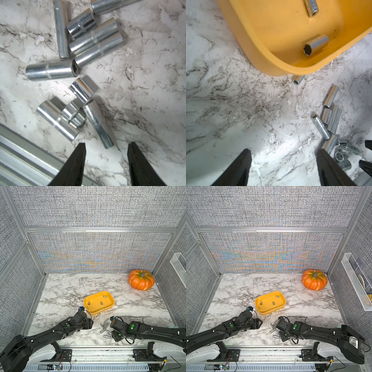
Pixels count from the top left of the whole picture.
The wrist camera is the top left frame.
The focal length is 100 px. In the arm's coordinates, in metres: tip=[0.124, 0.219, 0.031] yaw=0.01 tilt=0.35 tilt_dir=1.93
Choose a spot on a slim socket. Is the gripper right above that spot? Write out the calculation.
Slim socket: pixel (98, 124)
Going straight down, the gripper lands at: (109, 141)
Error right in the image ≈ -0.011 m
Error up in the image ≈ 0.017 m
Image right, in the arm's axes = (cos(yaw), sin(yaw)) = (cos(0.01), sin(0.01)) = (1.000, 0.010)
Image up, in the arm's axes = (-sin(yaw), cos(yaw)) = (-0.010, 1.000)
Move = error right × image right + error up × image up = -0.011 × (1.000, 0.010) + 0.017 × (-0.010, 1.000) = (-0.011, 0.017) m
Target = tip + move = (0.124, 0.219) + (-0.011, 0.017) = (0.113, 0.236) m
Distance to move = √((-0.011)² + 0.017²) = 0.02025 m
Lined up (within 0.02 m)? 0.02025 ≥ 0.02, so no
